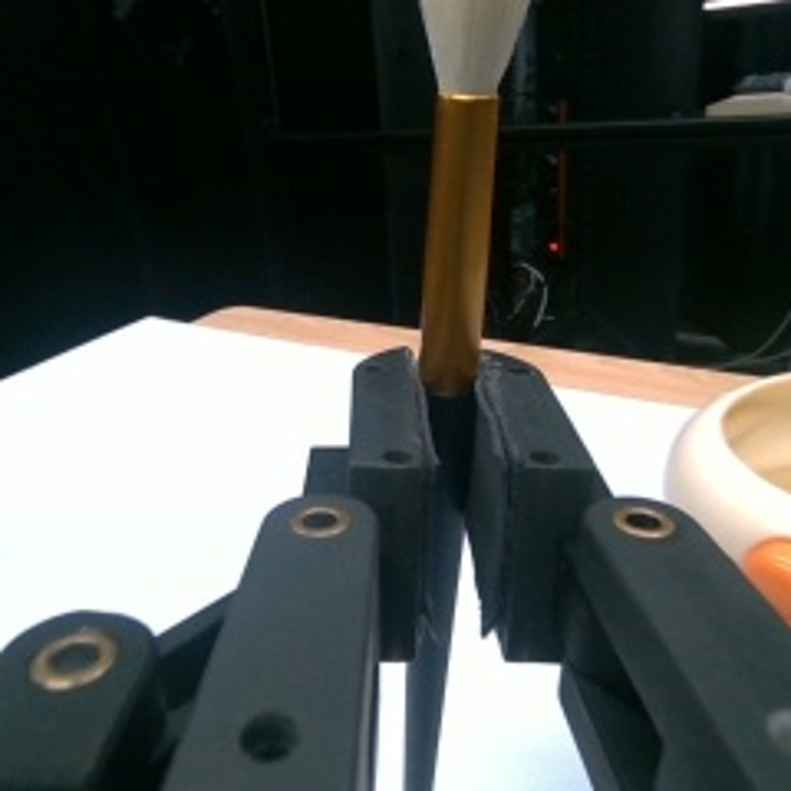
### How long is the gold ferrule in reality (inches)? Return JSON.
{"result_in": 1.5}

### Estimate how far from the lens the gold ferrule is. (Unit: inches) Return JSON.
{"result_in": 3.5}

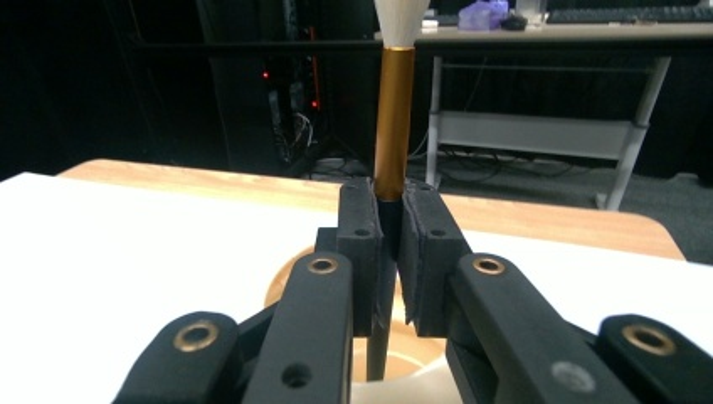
### Estimate how far from the lens the gold ferrule is. (Unit: inches) Return JSON.
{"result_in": 3.5}

